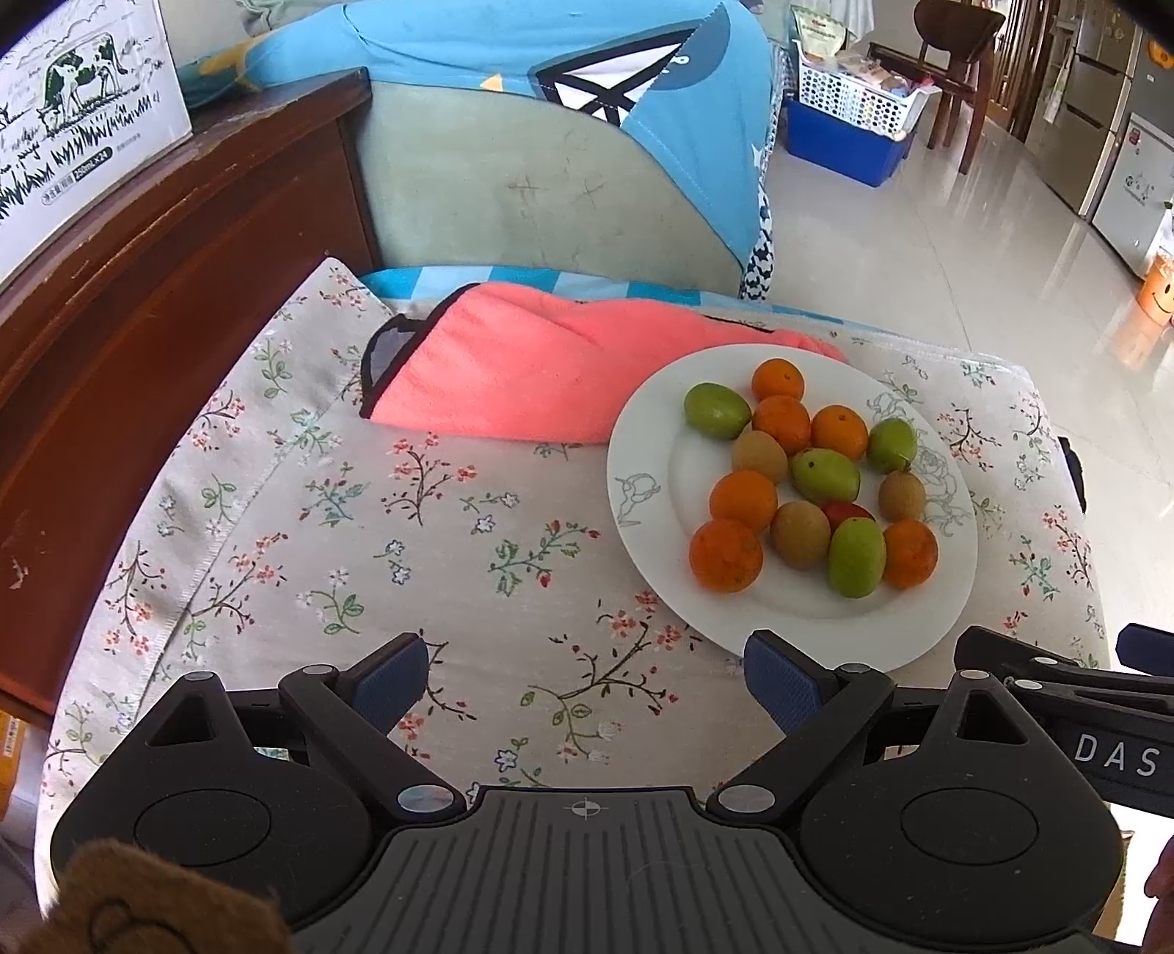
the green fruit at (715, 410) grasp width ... 34 millimetres.
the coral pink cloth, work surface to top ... 37 millimetres.
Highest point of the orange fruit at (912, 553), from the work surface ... 33 millimetres.
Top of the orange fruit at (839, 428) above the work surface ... 33 millimetres.
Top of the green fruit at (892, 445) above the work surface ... 32 millimetres.
